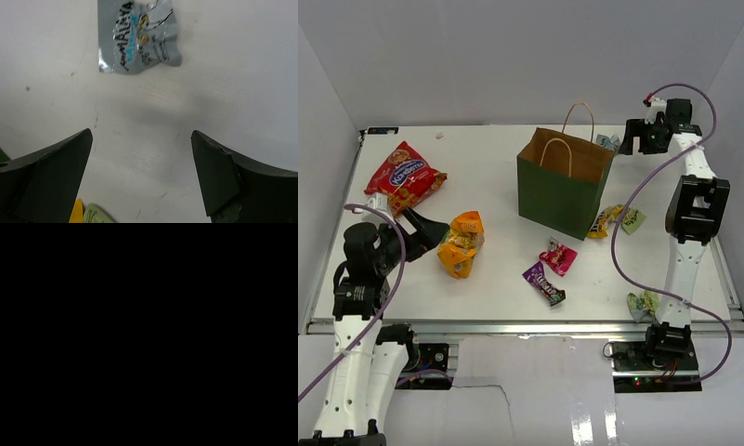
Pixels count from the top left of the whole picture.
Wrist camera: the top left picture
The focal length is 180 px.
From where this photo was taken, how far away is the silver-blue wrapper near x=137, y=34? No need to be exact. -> Around 209 mm
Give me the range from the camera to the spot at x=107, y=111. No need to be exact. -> Around 231 mm
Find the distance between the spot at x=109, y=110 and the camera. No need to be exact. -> Around 230 mm
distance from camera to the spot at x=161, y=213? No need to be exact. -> Around 231 mm
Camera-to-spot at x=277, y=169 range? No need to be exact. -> Around 74 mm
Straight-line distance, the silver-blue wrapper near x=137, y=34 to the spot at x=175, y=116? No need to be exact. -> Around 104 mm
